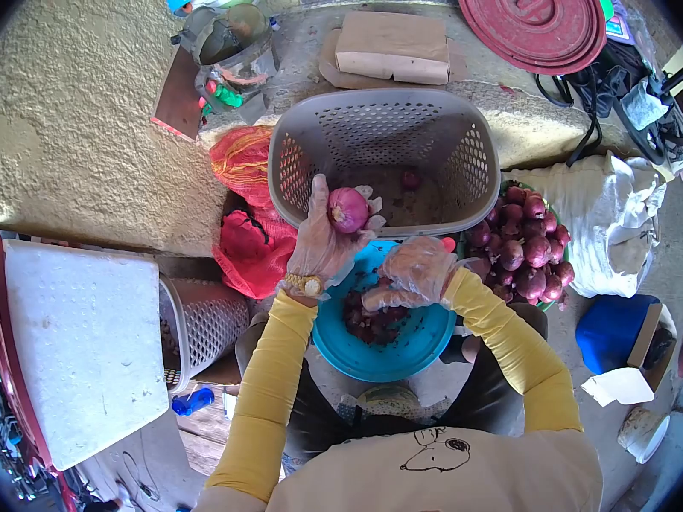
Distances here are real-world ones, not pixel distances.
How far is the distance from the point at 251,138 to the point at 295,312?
0.475 m

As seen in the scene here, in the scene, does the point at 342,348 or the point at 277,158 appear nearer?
the point at 277,158

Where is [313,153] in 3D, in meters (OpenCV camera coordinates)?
(-0.073, -0.271, 0.663)

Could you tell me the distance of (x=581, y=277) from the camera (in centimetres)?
54.4

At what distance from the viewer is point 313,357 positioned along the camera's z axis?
84.1cm

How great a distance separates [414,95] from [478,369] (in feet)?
1.854

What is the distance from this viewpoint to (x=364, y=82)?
52.7 centimetres

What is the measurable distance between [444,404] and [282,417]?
43.1cm

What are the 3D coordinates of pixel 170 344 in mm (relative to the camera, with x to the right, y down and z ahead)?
(-615, 318, 767)

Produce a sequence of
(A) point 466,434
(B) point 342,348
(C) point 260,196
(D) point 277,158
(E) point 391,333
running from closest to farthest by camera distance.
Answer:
(A) point 466,434
(D) point 277,158
(C) point 260,196
(B) point 342,348
(E) point 391,333

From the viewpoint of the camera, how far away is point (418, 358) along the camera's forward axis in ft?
2.182

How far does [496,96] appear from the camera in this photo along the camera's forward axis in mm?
493

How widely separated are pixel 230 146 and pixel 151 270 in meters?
0.345

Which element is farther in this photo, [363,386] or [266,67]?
[363,386]

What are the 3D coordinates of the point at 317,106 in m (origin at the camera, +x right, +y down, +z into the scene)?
(-0.053, -0.331, 0.515)

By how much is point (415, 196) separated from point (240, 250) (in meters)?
0.586

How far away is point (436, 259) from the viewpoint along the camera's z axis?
34.4 centimetres

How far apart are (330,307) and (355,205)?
1.582 ft

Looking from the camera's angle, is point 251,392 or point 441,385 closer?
point 251,392

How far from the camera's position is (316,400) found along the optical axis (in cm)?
39.2

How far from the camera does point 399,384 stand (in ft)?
2.621

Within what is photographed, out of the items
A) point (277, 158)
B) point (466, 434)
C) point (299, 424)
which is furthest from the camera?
point (277, 158)

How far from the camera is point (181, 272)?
3.240ft
